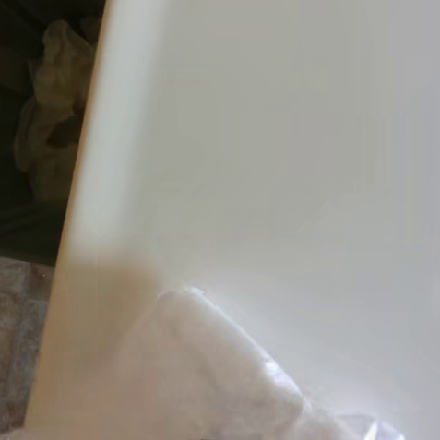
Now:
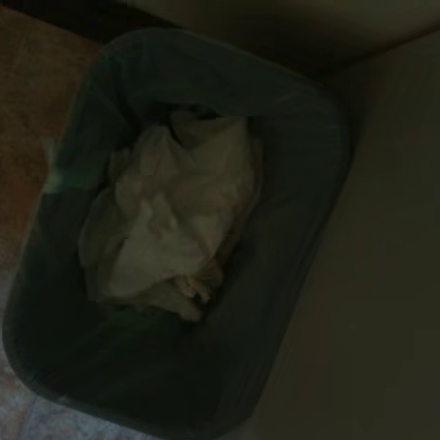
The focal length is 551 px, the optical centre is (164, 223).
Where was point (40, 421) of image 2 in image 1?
[27, 337]
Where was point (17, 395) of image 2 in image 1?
[3, 316]
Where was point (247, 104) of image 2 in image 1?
out of view
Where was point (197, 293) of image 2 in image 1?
hidden
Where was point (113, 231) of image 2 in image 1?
[37, 129]
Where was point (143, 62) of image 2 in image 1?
out of view
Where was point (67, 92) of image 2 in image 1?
hidden
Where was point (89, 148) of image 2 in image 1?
out of view
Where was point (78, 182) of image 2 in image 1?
out of view
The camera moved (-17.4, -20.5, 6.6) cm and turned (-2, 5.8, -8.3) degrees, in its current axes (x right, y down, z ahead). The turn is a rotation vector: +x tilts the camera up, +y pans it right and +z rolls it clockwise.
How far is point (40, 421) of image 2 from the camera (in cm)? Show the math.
In image 1: (27, 337)
Lens distortion: small
Corrected for the turn = (27, 337) rotated by (2, -5.8, 8.3) degrees = (-47, 295)
Disparity in y = 295 - 421 = -126 px
Pixels from centre = 295 - 223 = 72 px
Depth = (focal length × move down - pixels from centre × move ahead) / disparity = (551 × (-20.5) - 72 × 6.6) / (-126) = (-11295.5 - 475.2) / (-126) = -11770.7 / (-126) = 93.4 cm
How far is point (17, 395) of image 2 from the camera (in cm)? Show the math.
In image 1: (3, 316)
Lens distortion: small
Corrected for the turn = (3, 316) rotated by (2, -5.8, 8.3) degrees = (-69, 270)
Disparity in y = 270 - 395 = -125 px
Pixels from centre = 270 - 223 = 47 px
Depth = (focal length × move down - pixels from centre × move ahead) / disparity = (551 × (-20.5) - 47 × 6.6) / (-125) = (-11295.5 - 310.2) / (-125) = -11605.7 / (-125) = 92.8 cm
